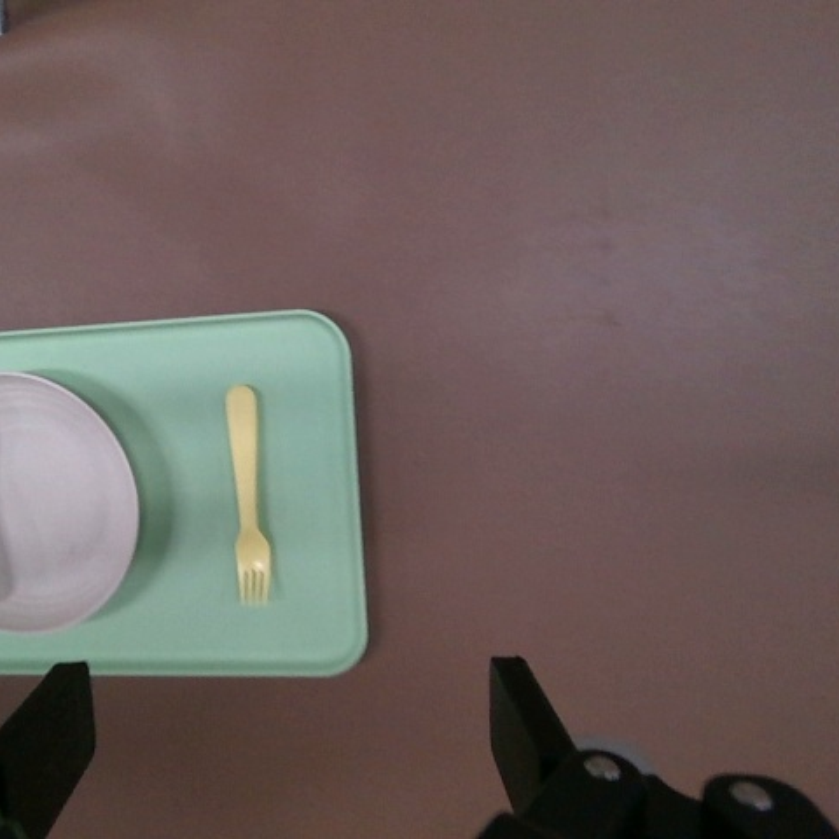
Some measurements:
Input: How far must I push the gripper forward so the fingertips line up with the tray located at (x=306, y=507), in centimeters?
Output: 32.0 cm
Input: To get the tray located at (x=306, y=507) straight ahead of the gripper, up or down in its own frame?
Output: down
